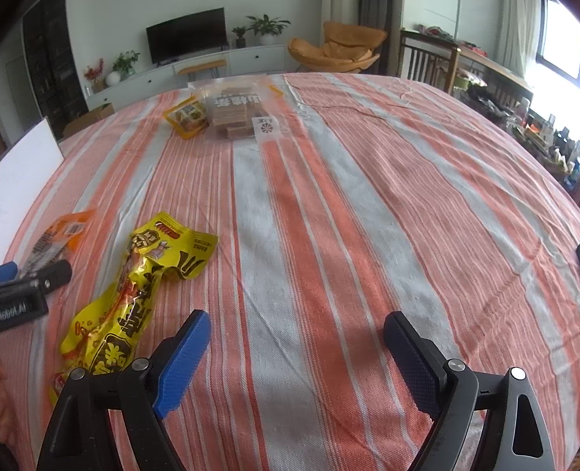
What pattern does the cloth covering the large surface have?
It has long stripes in pinkish-red and pale grey-white tones.
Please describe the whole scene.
A black gripper with blue-lined fingers reaches over a cloth-covered surface where several packets lie on the left and toward the far end. Behind it is a room with a pale cabinet holding a TV and plants, along with a tan chair. Assorted clutter sits along the right side near a bright window.
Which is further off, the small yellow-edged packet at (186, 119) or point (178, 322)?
the small yellow-edged packet at (186, 119)
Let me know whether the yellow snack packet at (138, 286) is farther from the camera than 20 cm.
no
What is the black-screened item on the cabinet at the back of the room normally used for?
Watching shows and videos
